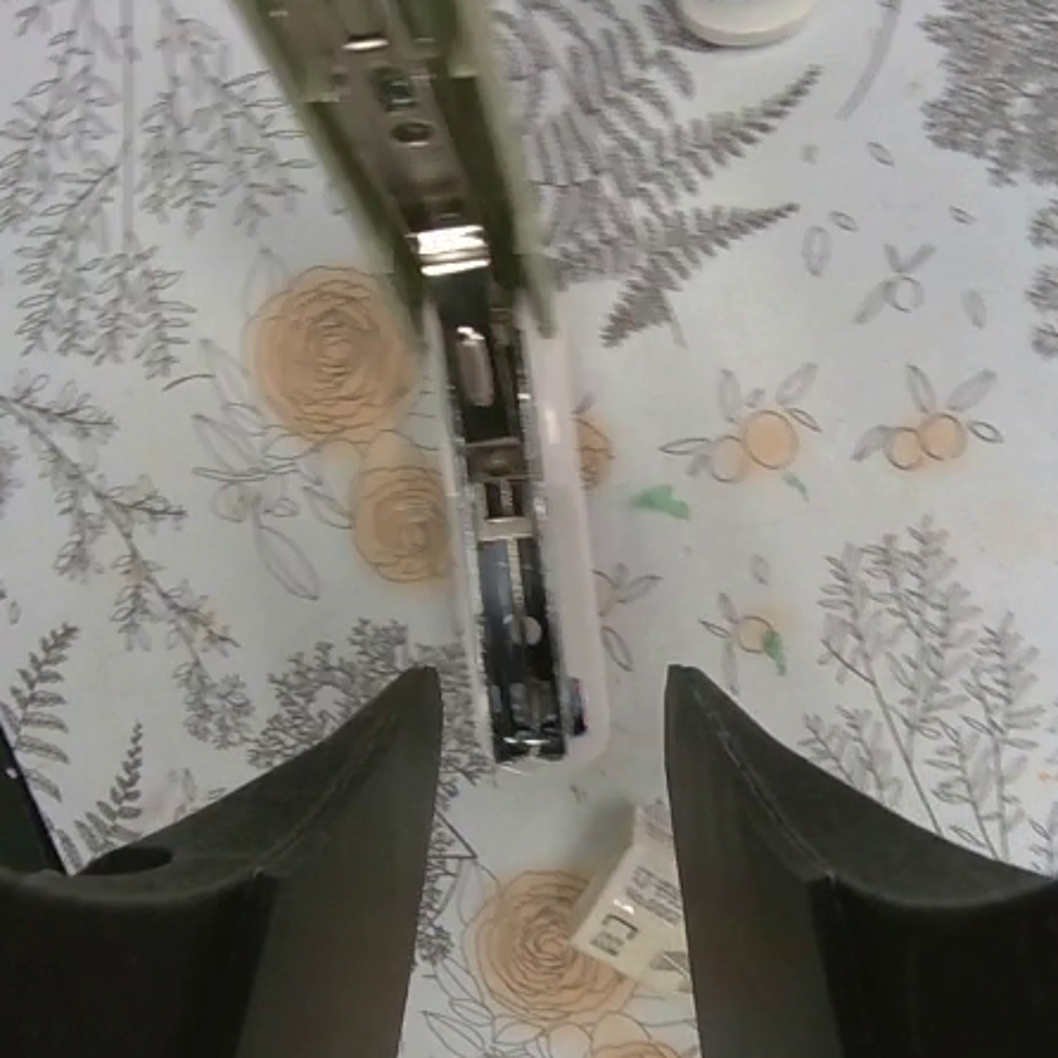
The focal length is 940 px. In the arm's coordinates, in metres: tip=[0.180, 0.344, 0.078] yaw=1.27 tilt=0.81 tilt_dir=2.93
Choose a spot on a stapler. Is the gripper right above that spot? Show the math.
Stapler: pixel (383, 69)
Spot straight below the gripper: (573, 647)
Offset right in the image: about -0.017 m
Offset up in the image: about 0.083 m
Image right, in the arm's axes = (cos(yaw), sin(yaw)) = (cos(1.27), sin(1.27)) = (0.296, 0.955)
Image up, in the arm's axes = (-sin(yaw), cos(yaw)) = (-0.955, 0.296)
Move = offset right * image right + offset up * image up = -0.017 * (0.296, 0.955) + 0.083 * (-0.955, 0.296) = (-0.084, 0.008) m
Target = tip + move = (0.180, 0.344) + (-0.084, 0.008) = (0.096, 0.352) m
Length of the move = sqrt((-0.084)^2 + 0.008^2) = 0.084 m
Lined up (within 0.02 m)? 0.084 >= 0.02, so no
